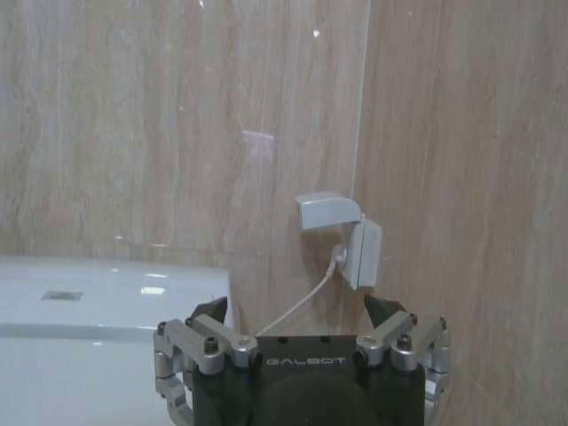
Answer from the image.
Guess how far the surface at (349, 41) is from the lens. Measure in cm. The depth is 61.6 centimeters.
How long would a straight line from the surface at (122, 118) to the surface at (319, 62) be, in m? Just about 0.408 meters.
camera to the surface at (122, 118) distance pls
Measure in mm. That's 556 millimeters.
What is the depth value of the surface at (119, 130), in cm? It's 55.5 centimeters away.
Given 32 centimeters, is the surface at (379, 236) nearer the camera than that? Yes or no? no
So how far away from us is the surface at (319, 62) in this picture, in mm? Approximately 609 millimeters.
